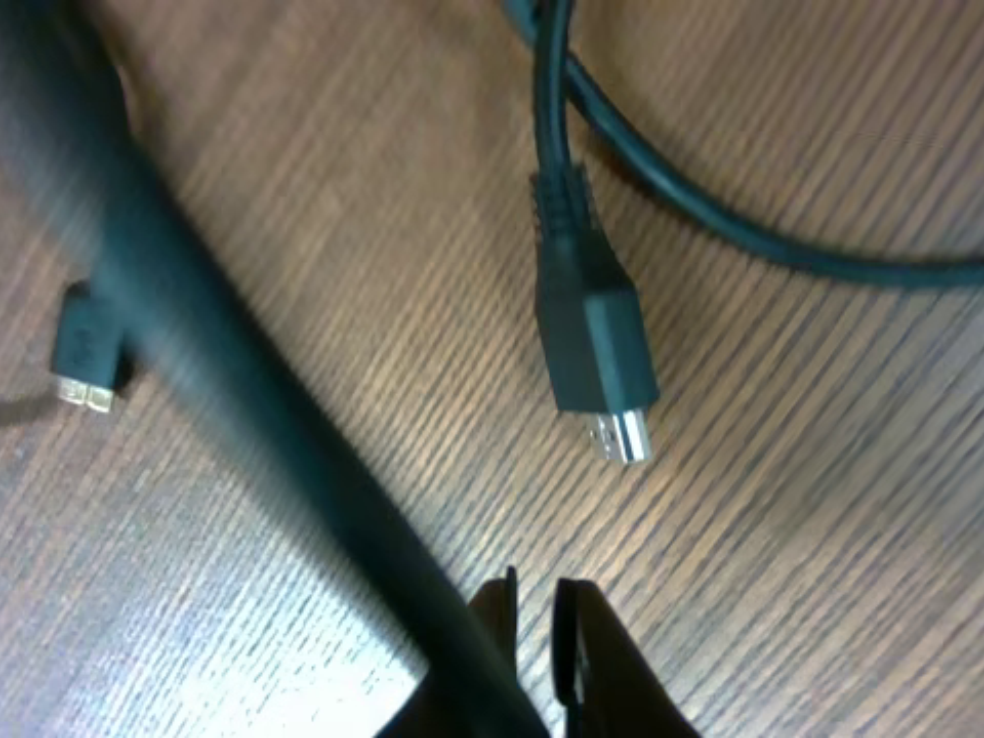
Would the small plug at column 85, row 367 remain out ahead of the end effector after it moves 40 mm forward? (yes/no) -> yes
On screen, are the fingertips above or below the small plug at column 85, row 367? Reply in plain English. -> In the image, the fingertips are below the small plug at column 85, row 367.
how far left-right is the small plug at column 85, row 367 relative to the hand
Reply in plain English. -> The sideways correction needed to align the end effector with the small plug at column 85, row 367 is 10.0 cm to the left.
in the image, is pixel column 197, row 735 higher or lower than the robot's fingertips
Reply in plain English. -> In the image, pixel column 197, row 735 appears lower than the robot's fingertips.
